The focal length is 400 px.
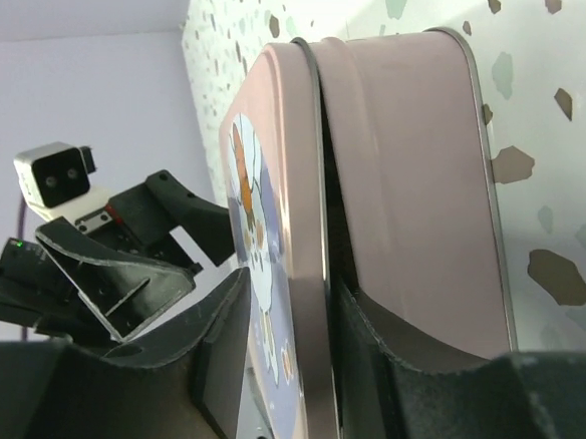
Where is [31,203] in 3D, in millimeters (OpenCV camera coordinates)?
(-207, -12, 309)

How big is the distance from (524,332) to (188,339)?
119 millimetres

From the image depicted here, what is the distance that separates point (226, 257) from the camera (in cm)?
33.3

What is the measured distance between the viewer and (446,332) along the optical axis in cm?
12.8

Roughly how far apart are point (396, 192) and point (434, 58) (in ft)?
0.15

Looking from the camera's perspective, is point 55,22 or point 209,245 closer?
point 209,245

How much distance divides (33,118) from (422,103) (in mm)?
785

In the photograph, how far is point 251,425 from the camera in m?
0.90

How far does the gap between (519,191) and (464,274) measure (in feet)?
0.11

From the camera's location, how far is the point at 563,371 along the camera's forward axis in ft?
0.11

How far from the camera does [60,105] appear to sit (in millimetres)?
718

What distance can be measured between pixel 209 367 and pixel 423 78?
0.11 meters

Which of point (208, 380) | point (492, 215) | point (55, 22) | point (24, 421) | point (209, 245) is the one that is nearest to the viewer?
point (24, 421)

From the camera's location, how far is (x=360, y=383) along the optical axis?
82 millimetres

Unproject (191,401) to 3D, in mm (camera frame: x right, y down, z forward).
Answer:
(-17, 30, 64)

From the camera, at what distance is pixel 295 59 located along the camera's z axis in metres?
0.11

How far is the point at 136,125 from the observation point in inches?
30.09

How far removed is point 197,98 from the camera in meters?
0.69

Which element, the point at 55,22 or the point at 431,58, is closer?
the point at 431,58

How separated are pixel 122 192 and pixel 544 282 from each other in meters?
0.31

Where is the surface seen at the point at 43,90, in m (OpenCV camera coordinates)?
(-0.449, -0.232, 0.707)

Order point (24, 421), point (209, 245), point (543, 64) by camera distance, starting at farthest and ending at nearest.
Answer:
1. point (209, 245)
2. point (543, 64)
3. point (24, 421)

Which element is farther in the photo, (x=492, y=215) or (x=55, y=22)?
(x=55, y=22)
